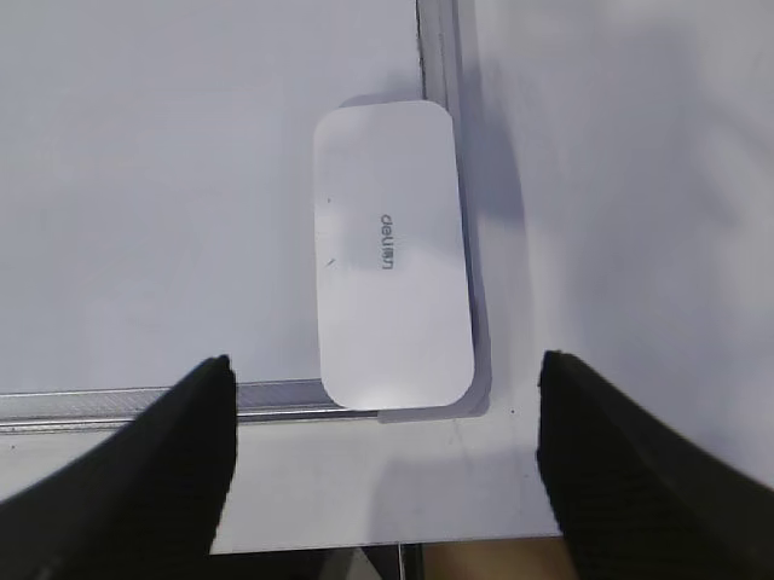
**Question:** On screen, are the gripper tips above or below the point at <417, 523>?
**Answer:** above

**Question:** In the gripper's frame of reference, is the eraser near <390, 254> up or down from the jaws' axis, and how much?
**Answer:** down 2.1 cm

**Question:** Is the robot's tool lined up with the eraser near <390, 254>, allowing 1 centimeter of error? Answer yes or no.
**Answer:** no

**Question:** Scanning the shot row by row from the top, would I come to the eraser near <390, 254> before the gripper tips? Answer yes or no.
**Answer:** yes

